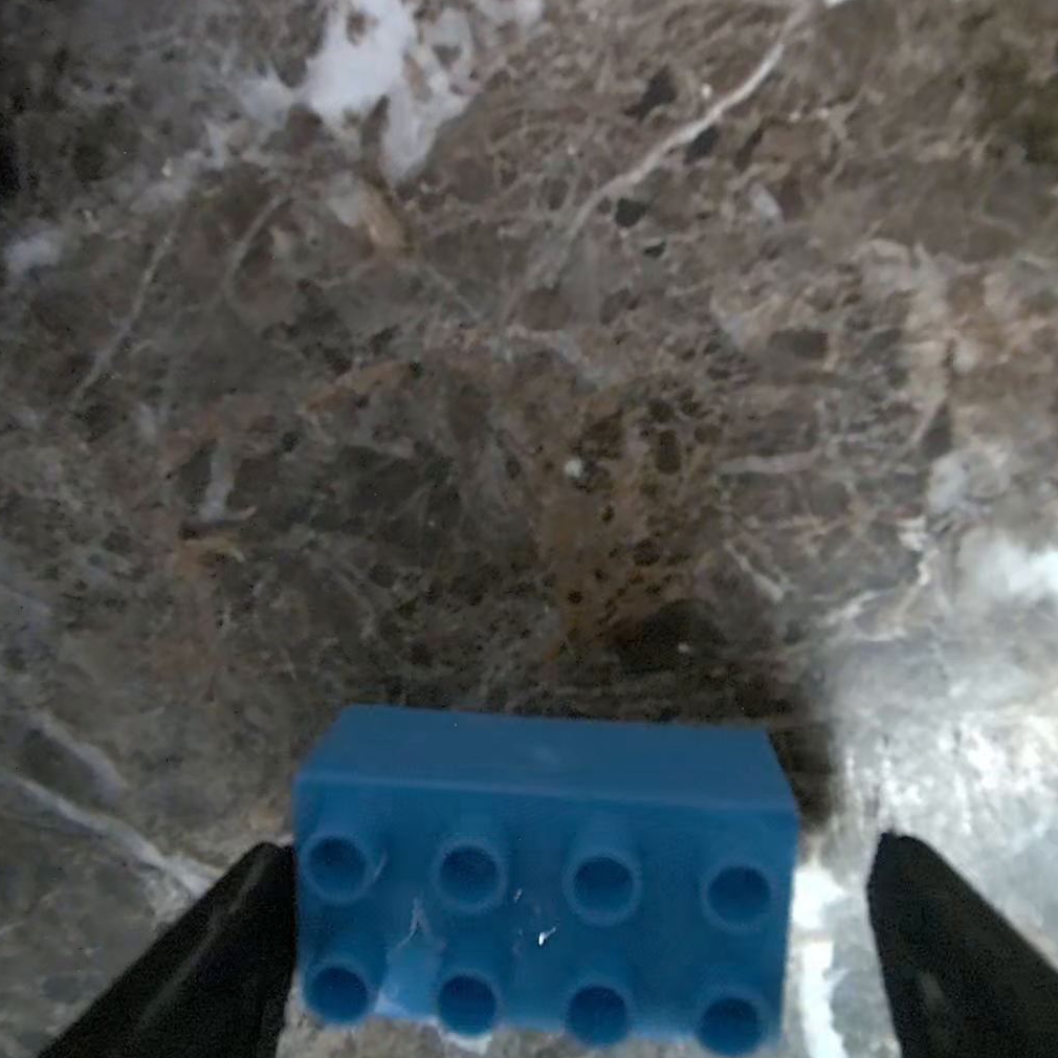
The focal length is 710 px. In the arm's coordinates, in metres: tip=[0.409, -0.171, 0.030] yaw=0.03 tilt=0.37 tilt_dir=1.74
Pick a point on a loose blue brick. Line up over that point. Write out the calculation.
Loose blue brick: at (545, 884)
Spot straight below the gripper: (576, 868)
Error right in the image: about -0.003 m
Error up in the image: about 0.005 m, ignoring height (the point only appears below the landing spot because of the viewpoint)
Image right, in the arm's axes = (cos(yaw), sin(yaw)) = (cos(0.03), sin(0.03)) = (1.000, 0.030)
Image up, in the arm's axes = (-sin(yaw), cos(yaw)) = (-0.030, 1.000)
Move = error right * image right + error up * image up = -0.003 * (1.000, 0.030) + 0.005 * (-0.030, 1.000) = (-0.003, 0.005) m
Goal = tip + move = (0.409, -0.171) + (-0.003, 0.005) = (0.406, -0.166) m
Length of the move = sqrt((-0.003)^2 + 0.005^2) = 0.006 m
Lined up already (within 0.02 m)? 0.006 < 0.02, so yes
